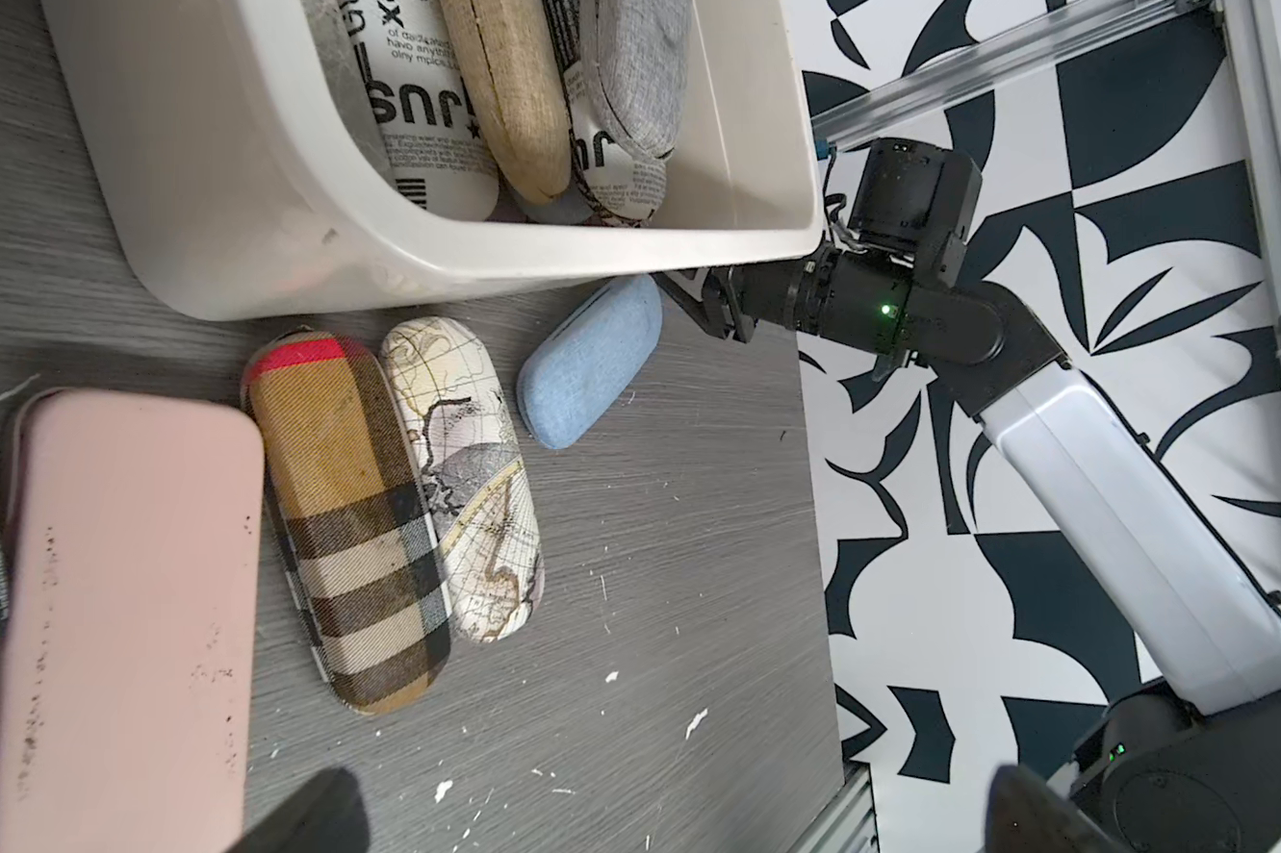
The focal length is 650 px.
1. Give me a length estimate for the plaid case at (317, 398).
(A) 4.2 inches
(B) 6.2 inches
(B)
2. From where this photo was taken, how far away is the plaid case at (317, 398)?
(A) 10.2 inches
(B) 7.2 inches
(A)
